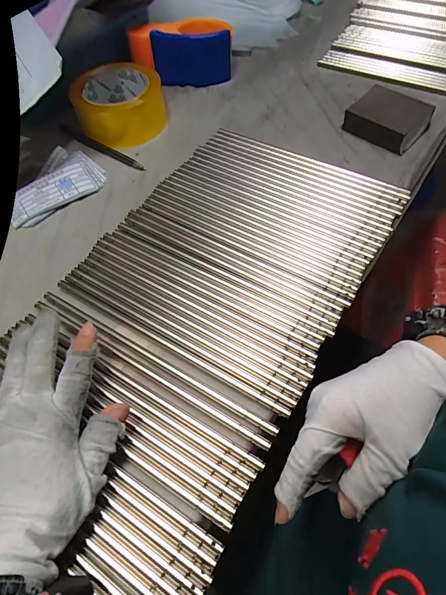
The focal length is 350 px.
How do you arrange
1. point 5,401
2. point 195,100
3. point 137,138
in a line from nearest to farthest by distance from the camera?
point 5,401 → point 137,138 → point 195,100

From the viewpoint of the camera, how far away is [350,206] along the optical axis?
1.157 ft

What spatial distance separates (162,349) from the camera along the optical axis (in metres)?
0.285

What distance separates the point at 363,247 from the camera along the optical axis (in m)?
0.326

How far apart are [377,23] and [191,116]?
0.343m

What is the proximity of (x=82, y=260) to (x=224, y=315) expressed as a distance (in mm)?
149

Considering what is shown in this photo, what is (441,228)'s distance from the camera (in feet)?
2.200

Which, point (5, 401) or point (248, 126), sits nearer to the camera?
point (5, 401)

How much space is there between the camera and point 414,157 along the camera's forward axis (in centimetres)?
39.8

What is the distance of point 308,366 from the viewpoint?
270 millimetres

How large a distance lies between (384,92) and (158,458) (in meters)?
0.462

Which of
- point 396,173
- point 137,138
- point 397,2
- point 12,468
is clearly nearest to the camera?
point 12,468

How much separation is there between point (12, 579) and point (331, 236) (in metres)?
0.327

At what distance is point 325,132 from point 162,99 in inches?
8.16

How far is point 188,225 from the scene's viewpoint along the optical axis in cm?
35.1

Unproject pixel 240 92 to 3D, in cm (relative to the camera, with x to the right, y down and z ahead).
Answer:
(2.3, -27.0, 46.3)

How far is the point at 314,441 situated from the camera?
0.215 meters

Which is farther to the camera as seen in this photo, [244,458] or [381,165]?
[381,165]

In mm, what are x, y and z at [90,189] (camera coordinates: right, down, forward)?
(-145, -118, 384)

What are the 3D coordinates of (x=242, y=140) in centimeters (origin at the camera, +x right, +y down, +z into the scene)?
(2.3, -18.2, 40.8)

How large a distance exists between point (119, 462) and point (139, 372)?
0.065 meters

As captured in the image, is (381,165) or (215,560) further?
(381,165)

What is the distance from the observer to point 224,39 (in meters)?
0.447
